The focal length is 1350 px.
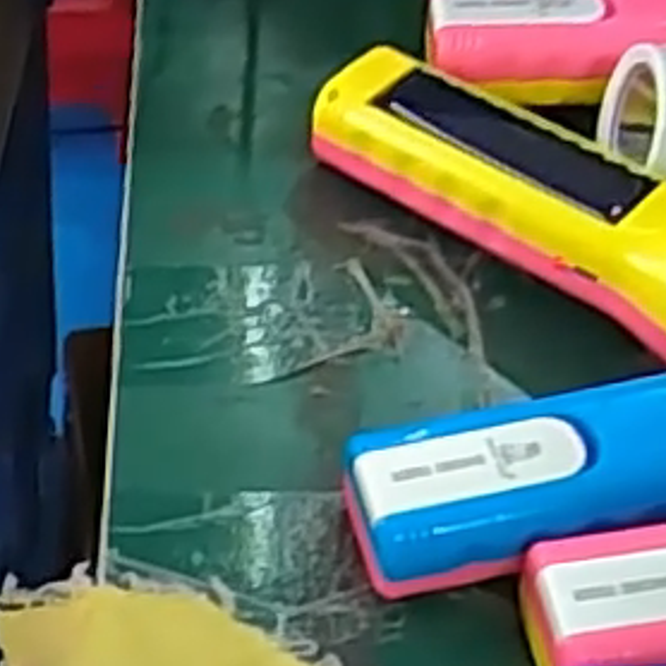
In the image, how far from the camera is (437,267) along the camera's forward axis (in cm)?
44.1

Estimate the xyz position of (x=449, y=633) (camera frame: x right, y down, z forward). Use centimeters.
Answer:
(3.1, 8.0, 35.6)

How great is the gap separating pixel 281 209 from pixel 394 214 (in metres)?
0.040

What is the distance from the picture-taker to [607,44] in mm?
477

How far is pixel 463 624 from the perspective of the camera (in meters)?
0.359

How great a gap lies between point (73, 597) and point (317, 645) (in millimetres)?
68

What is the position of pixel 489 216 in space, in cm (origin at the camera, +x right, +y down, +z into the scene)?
(4.8, -3.5, 42.5)

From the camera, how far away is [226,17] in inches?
20.75

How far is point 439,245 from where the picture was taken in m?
0.448

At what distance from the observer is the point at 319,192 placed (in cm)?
46.9

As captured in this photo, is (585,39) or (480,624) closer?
(480,624)

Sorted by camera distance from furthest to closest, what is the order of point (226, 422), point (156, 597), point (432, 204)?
point (432, 204)
point (226, 422)
point (156, 597)

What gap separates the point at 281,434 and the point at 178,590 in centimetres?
6.3

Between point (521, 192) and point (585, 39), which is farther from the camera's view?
point (585, 39)

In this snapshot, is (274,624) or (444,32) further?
(444,32)

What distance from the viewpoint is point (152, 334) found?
1.361 feet

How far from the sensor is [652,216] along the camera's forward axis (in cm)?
40.6

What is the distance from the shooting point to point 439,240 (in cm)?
45.0

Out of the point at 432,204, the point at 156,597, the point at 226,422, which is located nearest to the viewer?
the point at 156,597

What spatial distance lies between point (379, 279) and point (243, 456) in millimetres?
85

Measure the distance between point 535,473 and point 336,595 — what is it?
0.062m

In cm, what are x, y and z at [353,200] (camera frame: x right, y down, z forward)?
(0.7, -4.5, 46.3)

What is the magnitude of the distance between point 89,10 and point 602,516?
1146 millimetres
